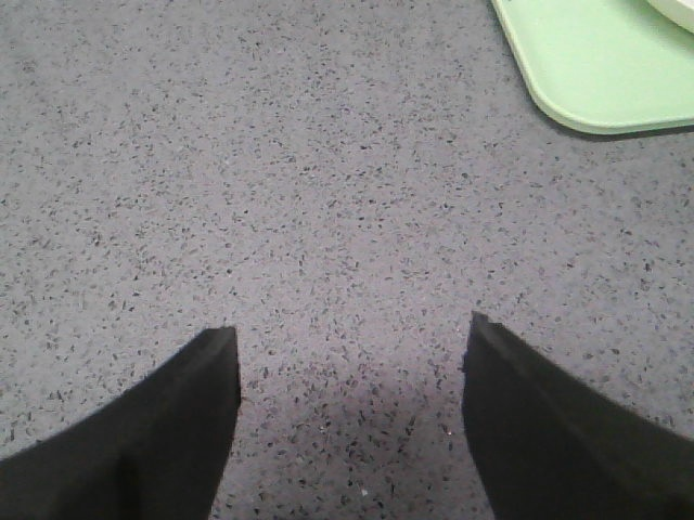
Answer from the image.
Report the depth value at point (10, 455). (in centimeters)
20.5 centimeters

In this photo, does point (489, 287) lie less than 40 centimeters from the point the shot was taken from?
Yes

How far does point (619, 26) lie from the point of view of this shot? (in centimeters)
31.6 centimeters

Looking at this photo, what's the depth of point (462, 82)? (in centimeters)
30.0 centimeters

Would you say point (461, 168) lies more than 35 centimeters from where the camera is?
No

